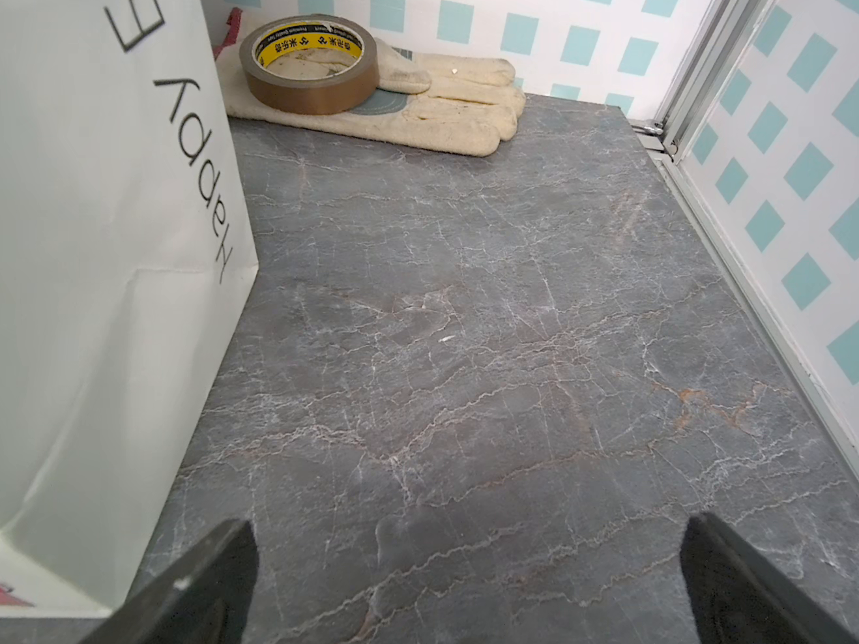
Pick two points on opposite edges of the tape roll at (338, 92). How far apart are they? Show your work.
Physical size ≈ 9.4 cm
Edge pixels: (245, 72), (377, 59)
Size in pixels = sqrt((377 - 245)^2 + (72 - 59)^2) = 133 px
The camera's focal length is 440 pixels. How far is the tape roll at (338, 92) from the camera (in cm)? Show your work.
Depth = focal length * physical size / size in pixels = 440 * 9.4 / 133 = 31.1 cm
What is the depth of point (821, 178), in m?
0.31
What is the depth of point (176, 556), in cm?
14.8
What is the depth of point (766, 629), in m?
0.07
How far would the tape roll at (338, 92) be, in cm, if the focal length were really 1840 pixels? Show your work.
Depth = focal length * physical size / size in pixels = 1840 * 9.4 / 133 = 130.0 cm
